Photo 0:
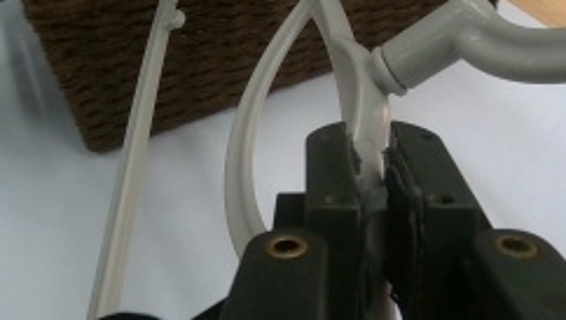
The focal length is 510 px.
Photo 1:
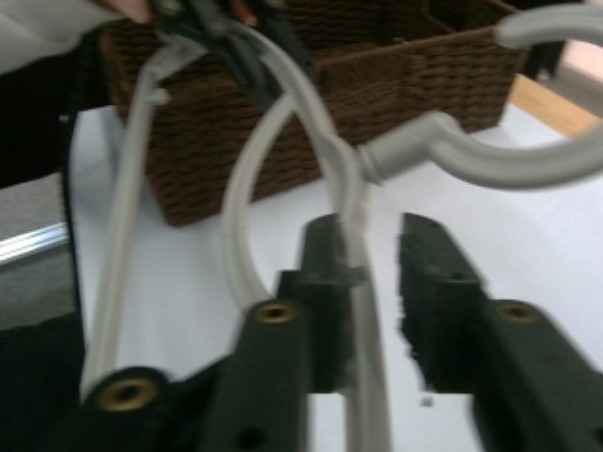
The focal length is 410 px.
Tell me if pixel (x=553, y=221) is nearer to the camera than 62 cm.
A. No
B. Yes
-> B
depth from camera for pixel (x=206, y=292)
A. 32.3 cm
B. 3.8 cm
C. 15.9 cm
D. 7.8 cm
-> A
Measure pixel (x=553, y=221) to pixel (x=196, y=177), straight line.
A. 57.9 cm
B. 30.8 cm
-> B
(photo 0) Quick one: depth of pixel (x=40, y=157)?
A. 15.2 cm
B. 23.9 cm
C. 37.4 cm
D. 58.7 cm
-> C
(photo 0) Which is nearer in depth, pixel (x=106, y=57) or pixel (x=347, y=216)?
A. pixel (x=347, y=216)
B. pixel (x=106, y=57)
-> A
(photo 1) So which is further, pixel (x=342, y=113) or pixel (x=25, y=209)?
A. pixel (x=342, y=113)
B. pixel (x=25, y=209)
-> B
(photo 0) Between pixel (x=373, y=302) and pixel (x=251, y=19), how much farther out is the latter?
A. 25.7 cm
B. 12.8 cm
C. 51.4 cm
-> A
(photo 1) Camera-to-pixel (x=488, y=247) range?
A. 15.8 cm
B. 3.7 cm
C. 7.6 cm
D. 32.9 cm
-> D
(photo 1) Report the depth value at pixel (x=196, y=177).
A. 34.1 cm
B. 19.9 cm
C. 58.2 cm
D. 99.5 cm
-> A
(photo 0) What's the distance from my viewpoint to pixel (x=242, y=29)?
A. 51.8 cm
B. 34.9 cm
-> B
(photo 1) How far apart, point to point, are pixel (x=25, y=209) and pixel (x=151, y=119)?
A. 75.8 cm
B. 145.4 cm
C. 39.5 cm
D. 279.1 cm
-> B
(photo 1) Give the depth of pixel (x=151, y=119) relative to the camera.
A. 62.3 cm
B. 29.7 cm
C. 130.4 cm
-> B
